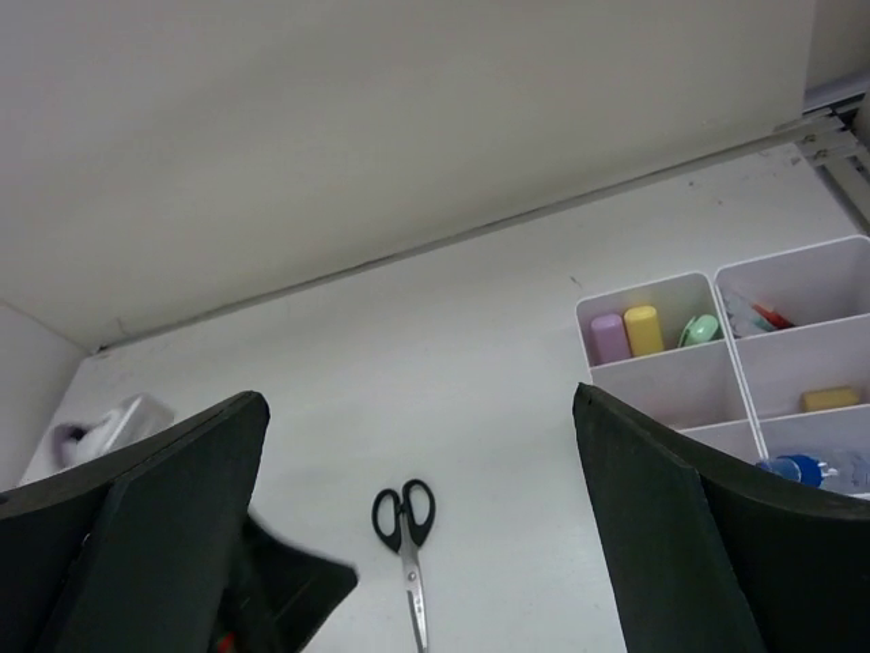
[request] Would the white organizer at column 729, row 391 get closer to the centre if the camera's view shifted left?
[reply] no
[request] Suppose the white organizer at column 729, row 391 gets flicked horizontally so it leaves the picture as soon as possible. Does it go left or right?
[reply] right
